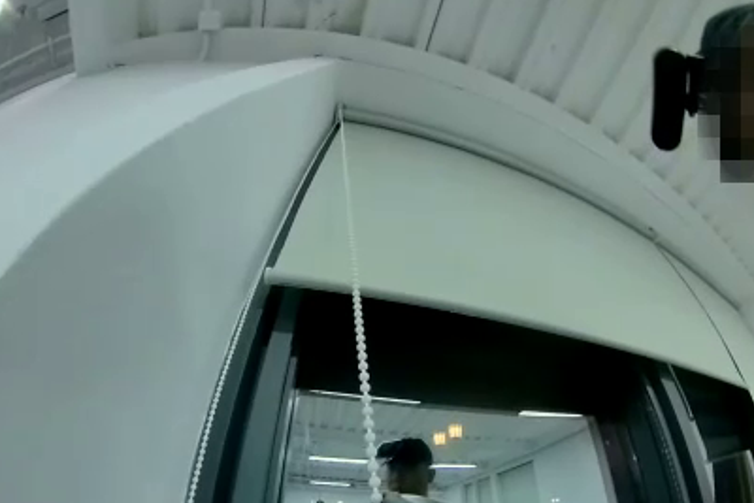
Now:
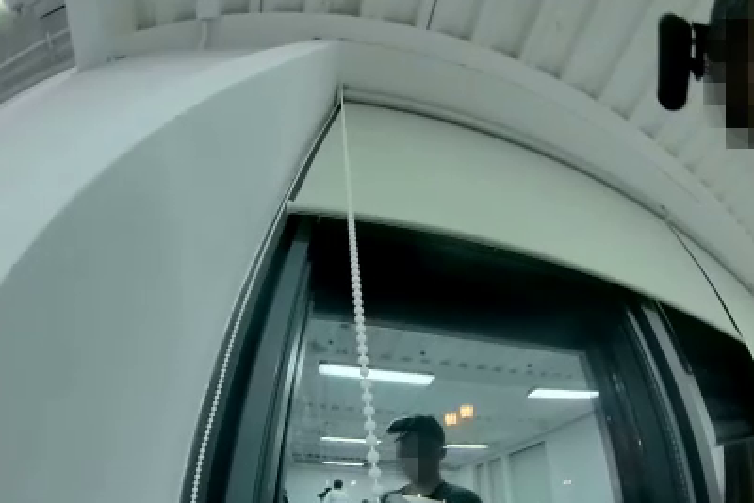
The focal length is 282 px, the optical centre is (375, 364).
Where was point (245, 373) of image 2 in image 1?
[243, 401]
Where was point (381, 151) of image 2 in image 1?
[380, 172]
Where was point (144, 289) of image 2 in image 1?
[138, 311]
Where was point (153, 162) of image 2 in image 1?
[155, 168]
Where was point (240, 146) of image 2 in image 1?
[244, 158]
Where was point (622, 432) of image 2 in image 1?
[619, 451]
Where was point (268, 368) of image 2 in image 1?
[267, 395]
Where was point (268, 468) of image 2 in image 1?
out of view
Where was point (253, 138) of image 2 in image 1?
[257, 152]
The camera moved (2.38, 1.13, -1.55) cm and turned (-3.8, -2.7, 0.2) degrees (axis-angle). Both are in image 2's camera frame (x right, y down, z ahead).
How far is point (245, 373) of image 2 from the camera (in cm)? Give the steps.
Same point in image 1: (243, 401)
Lens distortion: small
Corrected for the turn = (243, 401) rotated by (3.8, 2.7, -0.2) degrees = (260, 382)
Parallax in x = 260 − 245 = 15 px
Pixels from centre = 260 − 375 = -115 px
Depth = (focal length × move right − pixels from centre × move ahead) / parallax = (282 × 2.38 − (-115) × (-1.55)) / 15 = (671.16 − 178.25) / 15 = 492.91 / 15 = 32.9 cm
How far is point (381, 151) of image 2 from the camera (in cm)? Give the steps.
Same point in image 1: (380, 172)
Lens distortion: too large to triangulate
Depth by eye ≈ 60.3 cm
